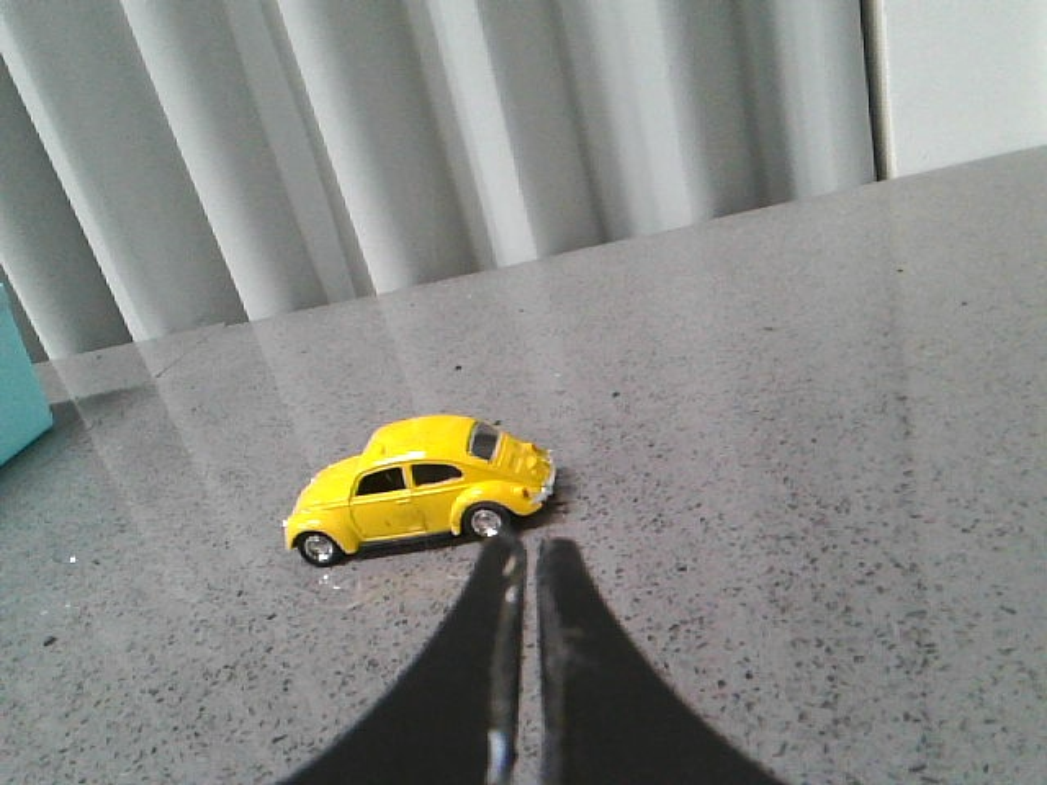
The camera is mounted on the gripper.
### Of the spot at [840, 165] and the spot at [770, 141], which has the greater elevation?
spot at [770, 141]

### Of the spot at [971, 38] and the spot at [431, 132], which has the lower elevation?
spot at [971, 38]

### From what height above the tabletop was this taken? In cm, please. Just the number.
16.5

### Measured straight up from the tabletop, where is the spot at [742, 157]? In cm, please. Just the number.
3.5

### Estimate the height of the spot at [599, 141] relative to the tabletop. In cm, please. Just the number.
7.2

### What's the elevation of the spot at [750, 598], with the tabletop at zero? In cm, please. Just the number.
0.0

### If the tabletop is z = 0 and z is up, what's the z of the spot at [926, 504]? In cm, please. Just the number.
0.0

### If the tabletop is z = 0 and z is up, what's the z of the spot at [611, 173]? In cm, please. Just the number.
4.5

